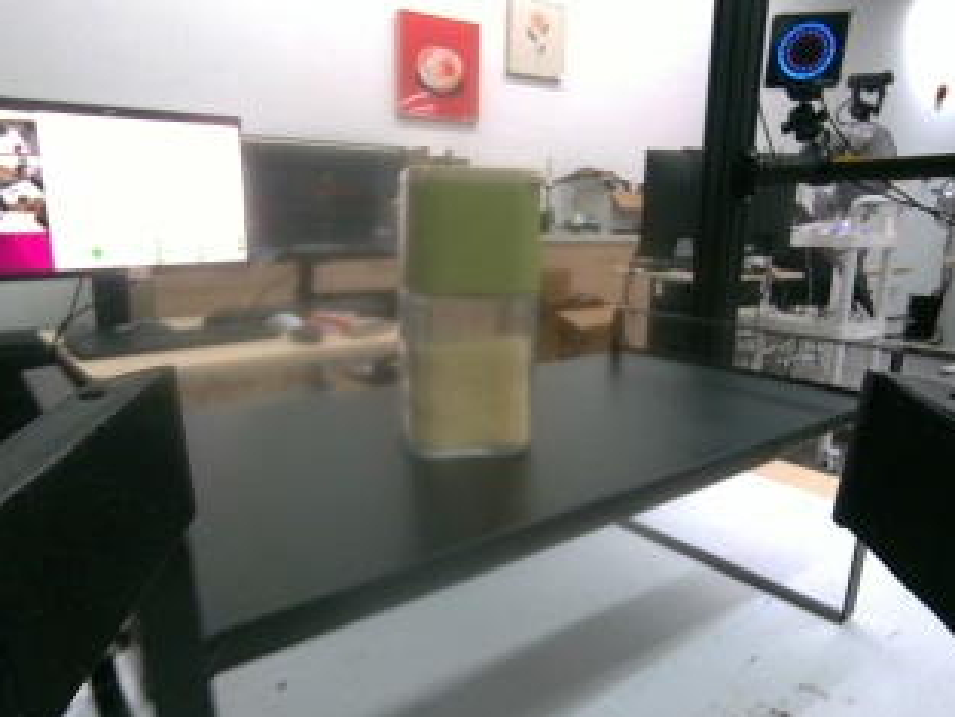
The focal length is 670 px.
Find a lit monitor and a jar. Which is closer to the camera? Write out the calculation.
Lit monitor: at (90, 181), depth ≈ 141.4 cm
Jar: at (471, 312), depth ≈ 28.4 cm
Compare the depths: 28.4 < 141.4
Answer: jar
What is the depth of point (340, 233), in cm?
184.7
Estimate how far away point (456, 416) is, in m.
0.294
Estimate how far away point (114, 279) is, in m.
1.547
